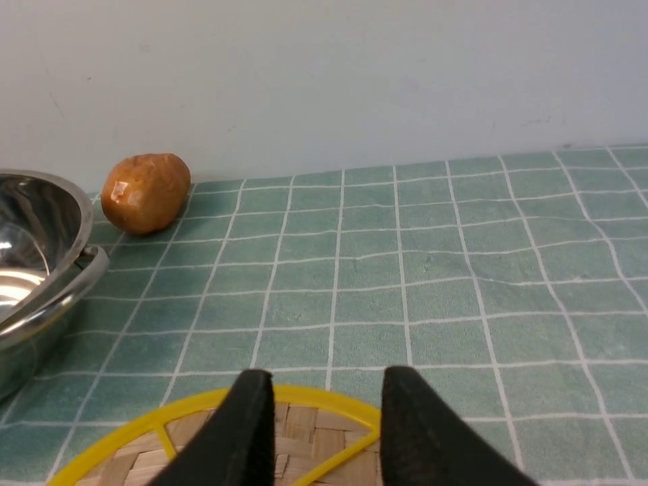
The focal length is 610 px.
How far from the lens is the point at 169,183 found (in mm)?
519

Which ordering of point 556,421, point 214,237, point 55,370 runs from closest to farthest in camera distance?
1. point 556,421
2. point 55,370
3. point 214,237

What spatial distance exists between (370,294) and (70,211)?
22.2 cm

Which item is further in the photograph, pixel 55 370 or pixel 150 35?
pixel 150 35

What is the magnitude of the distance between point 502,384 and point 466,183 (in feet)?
0.75

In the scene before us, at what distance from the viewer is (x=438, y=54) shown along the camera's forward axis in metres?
0.51

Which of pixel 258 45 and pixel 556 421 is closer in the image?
pixel 556 421

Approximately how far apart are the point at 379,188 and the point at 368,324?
7.08 inches

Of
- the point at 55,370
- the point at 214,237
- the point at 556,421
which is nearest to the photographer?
the point at 556,421

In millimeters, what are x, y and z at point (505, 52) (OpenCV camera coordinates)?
(147, -154, 507)

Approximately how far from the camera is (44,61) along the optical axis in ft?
1.73

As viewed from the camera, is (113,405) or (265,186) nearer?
(113,405)

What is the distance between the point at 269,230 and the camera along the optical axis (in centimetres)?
50.5

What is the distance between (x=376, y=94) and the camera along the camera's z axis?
53.2cm

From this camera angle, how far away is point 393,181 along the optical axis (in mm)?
548

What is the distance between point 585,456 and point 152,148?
1.453 feet

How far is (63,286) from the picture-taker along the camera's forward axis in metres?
0.34

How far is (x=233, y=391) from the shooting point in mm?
103

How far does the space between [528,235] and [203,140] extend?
0.30 m

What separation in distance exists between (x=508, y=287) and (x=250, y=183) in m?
0.27

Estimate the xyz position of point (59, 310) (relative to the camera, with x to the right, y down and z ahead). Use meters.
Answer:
(-0.140, 0.036, 0.321)

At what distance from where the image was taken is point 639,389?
0.32 m

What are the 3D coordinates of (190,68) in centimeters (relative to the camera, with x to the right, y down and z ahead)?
(-11.5, -15.0, 52.6)
